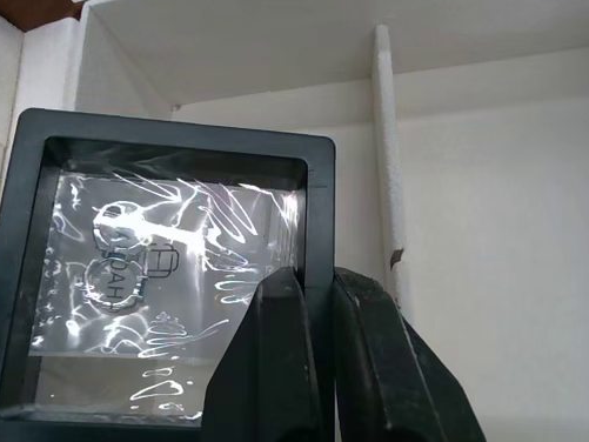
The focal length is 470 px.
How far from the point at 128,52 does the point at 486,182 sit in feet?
0.395

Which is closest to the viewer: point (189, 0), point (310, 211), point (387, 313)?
point (387, 313)

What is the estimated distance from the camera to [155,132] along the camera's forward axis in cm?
9.8

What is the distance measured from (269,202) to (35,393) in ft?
0.206

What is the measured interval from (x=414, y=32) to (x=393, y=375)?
0.115m

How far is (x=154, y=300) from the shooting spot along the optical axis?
9.6 cm

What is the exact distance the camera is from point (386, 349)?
0.222 feet

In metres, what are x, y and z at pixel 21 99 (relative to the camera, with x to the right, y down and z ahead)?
(-0.078, -0.035, 0.128)

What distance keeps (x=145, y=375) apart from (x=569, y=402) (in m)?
0.110

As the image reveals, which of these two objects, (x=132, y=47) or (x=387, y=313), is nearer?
(x=387, y=313)

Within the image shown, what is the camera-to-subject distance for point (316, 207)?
100mm

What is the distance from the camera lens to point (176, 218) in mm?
102

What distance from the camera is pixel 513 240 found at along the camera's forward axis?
5.41 inches

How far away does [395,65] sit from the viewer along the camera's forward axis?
6.12 inches

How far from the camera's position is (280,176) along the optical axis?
0.349 ft

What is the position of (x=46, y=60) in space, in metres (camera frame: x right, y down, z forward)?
(-0.071, -0.046, 0.130)

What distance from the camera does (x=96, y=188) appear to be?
101 mm

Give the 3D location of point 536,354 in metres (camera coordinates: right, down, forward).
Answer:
(0.066, 0.037, 0.128)

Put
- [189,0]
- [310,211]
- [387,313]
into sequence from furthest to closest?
1. [189,0]
2. [310,211]
3. [387,313]

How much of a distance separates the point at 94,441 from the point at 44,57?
0.107m

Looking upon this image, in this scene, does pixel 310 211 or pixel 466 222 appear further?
pixel 466 222

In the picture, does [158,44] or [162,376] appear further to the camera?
[158,44]
